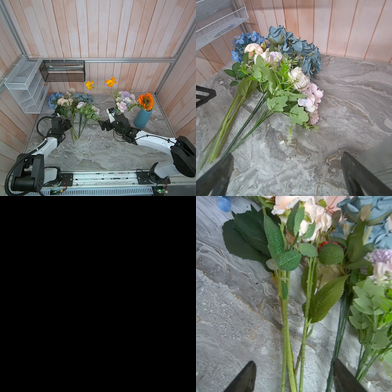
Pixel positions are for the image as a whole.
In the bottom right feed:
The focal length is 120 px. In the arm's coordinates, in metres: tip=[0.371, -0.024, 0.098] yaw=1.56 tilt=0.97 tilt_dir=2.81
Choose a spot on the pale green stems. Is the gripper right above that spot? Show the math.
Pale green stems: pixel (286, 335)
Going straight down, the gripper lands at: (266, 362)
Offset right in the picture ≈ 0.018 m
Offset up in the picture ≈ 0.032 m
Picture right, in the arm's axes = (cos(yaw), sin(yaw)) = (cos(1.56), sin(1.56)) = (0.011, 1.000)
Picture up, in the arm's axes = (-sin(yaw), cos(yaw)) = (-1.000, 0.011)
Move = offset right × picture right + offset up × picture up = 0.018 × (0.011, 1.000) + 0.032 × (-1.000, 0.011) = (-0.032, 0.018) m
New position = tip + move = (0.371, -0.024) + (-0.032, 0.018) = (0.339, -0.006) m
Length of the move = √((-0.032)² + 0.018²) = 0.037 m
Lined up (within 0.02 m)? 0.037 ≥ 0.02, so no
